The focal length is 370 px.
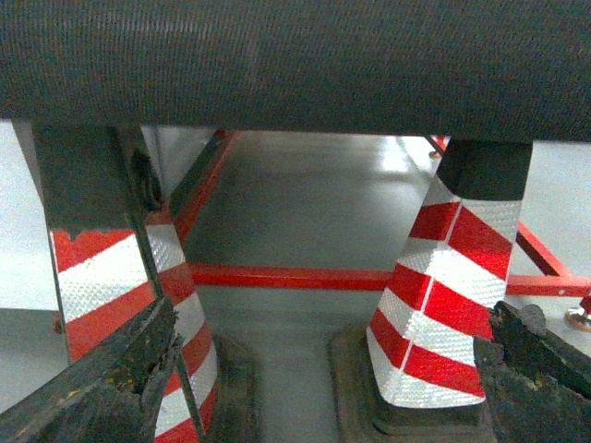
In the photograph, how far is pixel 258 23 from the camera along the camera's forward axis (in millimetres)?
122

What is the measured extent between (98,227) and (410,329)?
488mm

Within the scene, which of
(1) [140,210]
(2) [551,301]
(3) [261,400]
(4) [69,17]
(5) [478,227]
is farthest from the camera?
(2) [551,301]

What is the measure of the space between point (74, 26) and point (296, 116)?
0.079 metres

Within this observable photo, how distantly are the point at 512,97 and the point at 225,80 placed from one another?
0.344 ft

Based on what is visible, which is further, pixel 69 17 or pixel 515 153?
pixel 515 153

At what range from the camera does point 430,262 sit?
57.6 cm

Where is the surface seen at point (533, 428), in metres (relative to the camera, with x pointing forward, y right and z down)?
(0.080, 0.049, 0.043)

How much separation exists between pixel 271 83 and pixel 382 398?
69.4 cm

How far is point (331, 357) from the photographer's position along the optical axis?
0.864 metres

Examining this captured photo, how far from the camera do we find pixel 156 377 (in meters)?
0.088

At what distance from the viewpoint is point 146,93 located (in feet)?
0.446

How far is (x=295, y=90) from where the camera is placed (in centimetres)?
13.4

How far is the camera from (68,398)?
63 mm

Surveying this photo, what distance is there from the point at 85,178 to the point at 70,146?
3.6 cm

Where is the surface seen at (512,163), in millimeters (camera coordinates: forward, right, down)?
(504, 281, -92)

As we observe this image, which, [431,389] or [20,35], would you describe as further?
[431,389]

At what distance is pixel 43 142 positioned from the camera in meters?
0.385

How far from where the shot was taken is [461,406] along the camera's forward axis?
27.41 inches

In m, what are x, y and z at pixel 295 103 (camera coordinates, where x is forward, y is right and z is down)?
(0.138, -0.003, -0.047)

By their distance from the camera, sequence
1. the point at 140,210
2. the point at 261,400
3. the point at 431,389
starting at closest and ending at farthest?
the point at 140,210 < the point at 431,389 < the point at 261,400

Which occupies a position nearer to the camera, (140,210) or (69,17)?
(69,17)

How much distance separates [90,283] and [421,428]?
2.058ft
